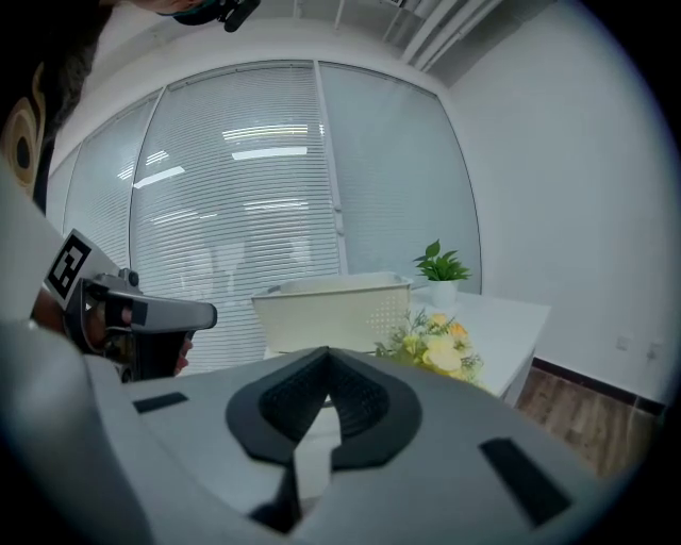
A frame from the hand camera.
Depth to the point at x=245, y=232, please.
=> 61.6cm
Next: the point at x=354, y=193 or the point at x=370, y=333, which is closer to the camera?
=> the point at x=370, y=333
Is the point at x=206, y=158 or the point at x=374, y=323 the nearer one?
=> the point at x=374, y=323
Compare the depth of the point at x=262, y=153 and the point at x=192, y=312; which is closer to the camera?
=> the point at x=192, y=312
